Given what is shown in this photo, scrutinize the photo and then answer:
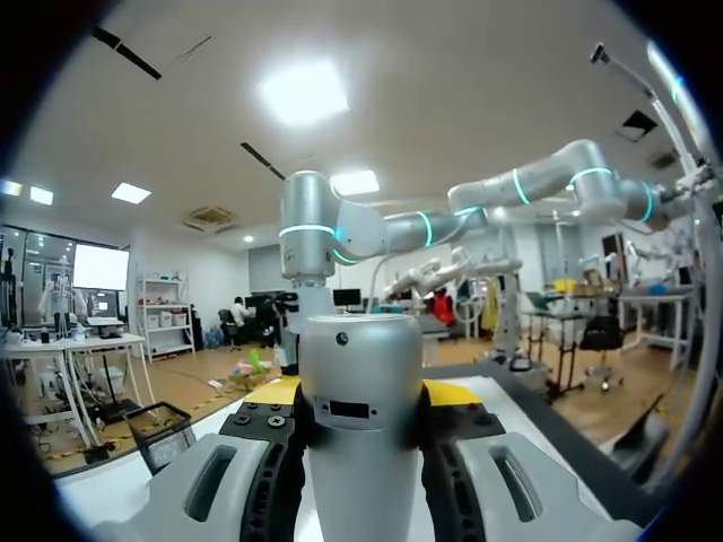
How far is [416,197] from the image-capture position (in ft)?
12.711

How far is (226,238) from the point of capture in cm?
479.2

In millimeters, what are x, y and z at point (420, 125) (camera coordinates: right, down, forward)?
(555, -1584, 2064)

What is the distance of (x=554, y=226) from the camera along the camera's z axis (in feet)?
12.796

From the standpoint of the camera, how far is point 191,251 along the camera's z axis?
4260 mm

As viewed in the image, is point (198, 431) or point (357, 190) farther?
point (357, 190)

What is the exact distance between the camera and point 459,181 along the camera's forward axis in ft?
10.717

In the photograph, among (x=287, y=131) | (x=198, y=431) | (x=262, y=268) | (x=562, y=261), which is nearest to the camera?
(x=198, y=431)

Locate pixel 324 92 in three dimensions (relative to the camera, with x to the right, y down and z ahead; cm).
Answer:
(-33.6, -149.0, 145.4)

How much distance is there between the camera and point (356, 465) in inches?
2.73

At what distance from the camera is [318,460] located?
7.6cm

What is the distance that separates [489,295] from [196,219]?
19.082ft

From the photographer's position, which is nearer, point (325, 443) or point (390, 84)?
point (325, 443)

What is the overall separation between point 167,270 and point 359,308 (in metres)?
4.277

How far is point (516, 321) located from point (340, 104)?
2500mm

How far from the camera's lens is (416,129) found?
6.966 ft

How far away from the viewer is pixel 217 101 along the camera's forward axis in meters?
1.311

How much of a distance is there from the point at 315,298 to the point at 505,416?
0.397 m

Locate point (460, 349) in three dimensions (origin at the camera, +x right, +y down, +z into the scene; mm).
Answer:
(1569, 1186, 3698)

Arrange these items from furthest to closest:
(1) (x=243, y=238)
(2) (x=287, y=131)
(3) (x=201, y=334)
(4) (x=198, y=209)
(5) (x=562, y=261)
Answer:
(1) (x=243, y=238) > (3) (x=201, y=334) > (5) (x=562, y=261) > (4) (x=198, y=209) > (2) (x=287, y=131)

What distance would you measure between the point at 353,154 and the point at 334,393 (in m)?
2.932

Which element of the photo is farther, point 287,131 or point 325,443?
point 287,131

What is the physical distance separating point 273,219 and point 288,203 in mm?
4376
